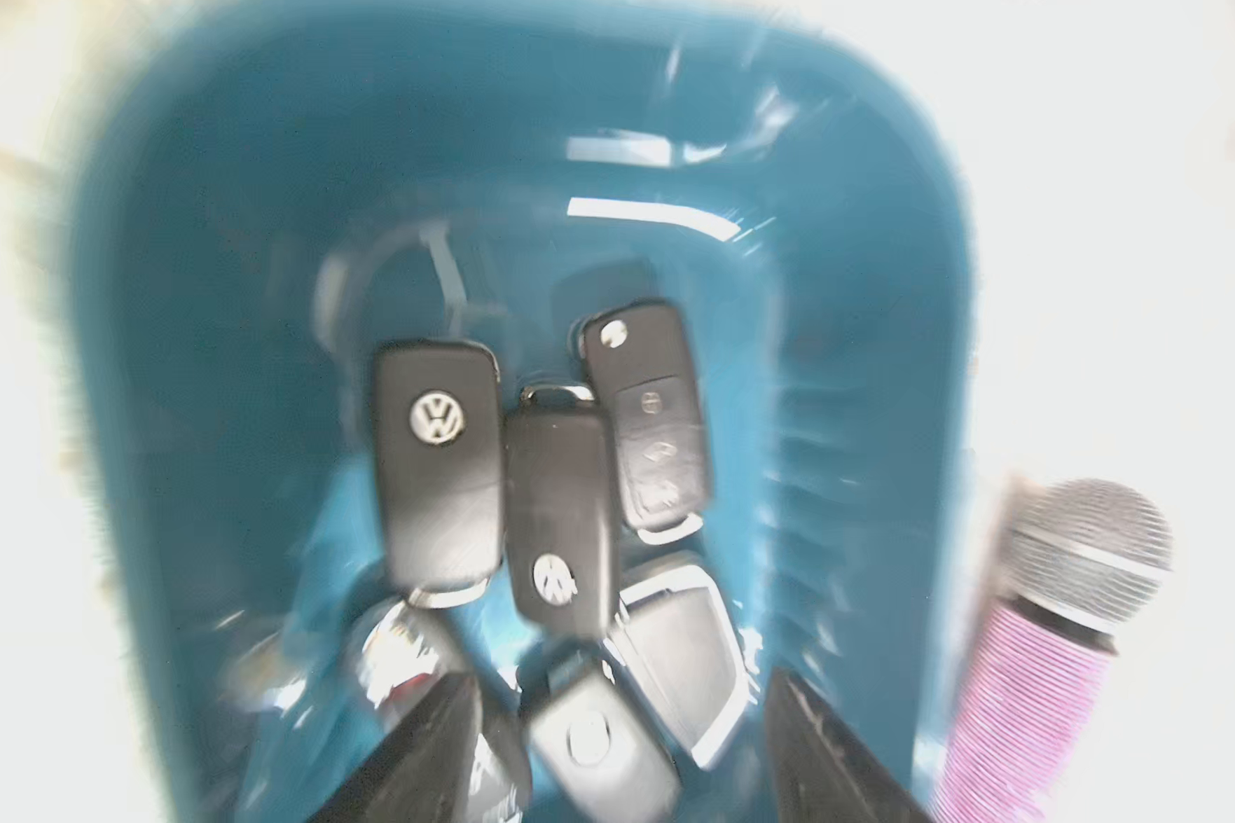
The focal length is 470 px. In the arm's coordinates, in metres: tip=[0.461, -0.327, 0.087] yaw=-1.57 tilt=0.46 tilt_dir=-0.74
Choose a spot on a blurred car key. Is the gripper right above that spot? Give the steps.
Blurred car key: pixel (595, 739)
Where the gripper would land: (589, 610)
Offset right in the image ≈ 0.005 m
Offset up in the image ≈ -0.047 m
Image right, in the arm's axes = (cos(yaw), sin(yaw)) = (cos(-1.57), sin(-1.57)) = (0.001, -1.000)
Image up, in the arm's axes = (-sin(yaw), cos(yaw)) = (1.000, 0.001)
Move = offset right × image right + offset up × image up = 0.005 × (0.001, -1.000) + (-0.047) × (1.000, 0.001) = (-0.047, -0.005) m
New position = tip + move = (0.461, -0.327) + (-0.047, -0.005) = (0.414, -0.332) m
Length of the move = √((-0.047)² + (-0.005)²) = 0.047 m
Lined up (within 0.02 m)? 0.047 ≥ 0.02, so no
